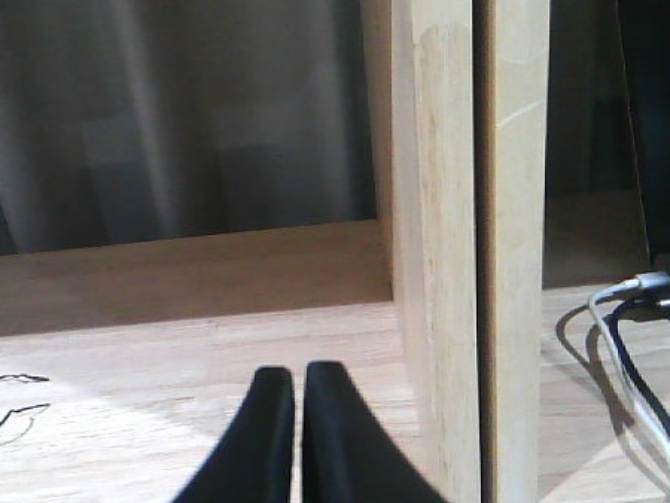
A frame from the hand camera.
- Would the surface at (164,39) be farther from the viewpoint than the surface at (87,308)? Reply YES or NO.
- YES
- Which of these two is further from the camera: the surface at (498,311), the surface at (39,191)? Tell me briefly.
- Farther: the surface at (39,191)
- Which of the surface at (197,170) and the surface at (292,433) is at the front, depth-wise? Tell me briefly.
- The surface at (292,433), it seems.
